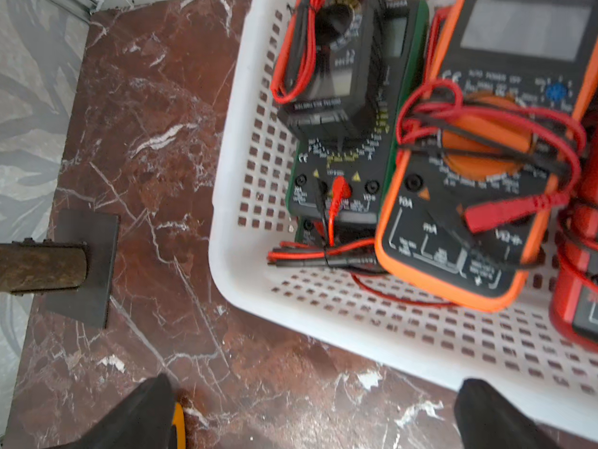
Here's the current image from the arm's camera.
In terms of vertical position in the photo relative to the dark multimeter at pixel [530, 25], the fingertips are further down.
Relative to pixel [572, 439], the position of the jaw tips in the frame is higher.
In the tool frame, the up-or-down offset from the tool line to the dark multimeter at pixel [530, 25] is 9.2 centimeters up.
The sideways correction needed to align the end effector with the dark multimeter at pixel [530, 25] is 11.7 centimeters to the right.
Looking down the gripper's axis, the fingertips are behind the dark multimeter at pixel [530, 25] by 13.4 centimeters.
